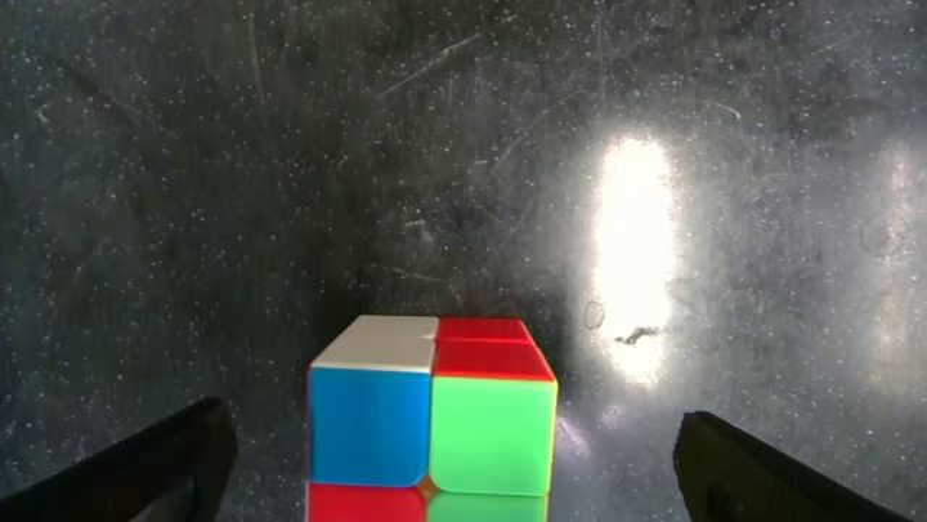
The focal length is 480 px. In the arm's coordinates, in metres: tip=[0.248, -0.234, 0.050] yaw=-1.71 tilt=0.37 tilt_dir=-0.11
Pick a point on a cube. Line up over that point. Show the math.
Cube: at (368, 386)
Spot straight below the gripper: (462, 411)
Error right in the picture ≈ -0.020 m
Error up in the picture ≈ 0.004 m
Picture right, in the arm's axes = (cos(yaw), sin(yaw)) = (cos(-1.71), sin(-1.71)) = (-0.139, -0.990)
Picture up, in the arm's axes = (-sin(yaw), cos(yaw)) = (0.990, -0.139)
Move = error right × picture right + error up × picture up = -0.020 × (-0.139, -0.990) + 0.004 × (0.990, -0.139) = (0.007, 0.019) m
Goal = tip + move = (0.248, -0.234) + (0.007, 0.019) = (0.255, -0.215) m
Length of the move = √(0.007² + 0.019²) = 0.02025 m
Lined up before moving (within 0.02 m)? 0.02025 ≥ 0.02, so no
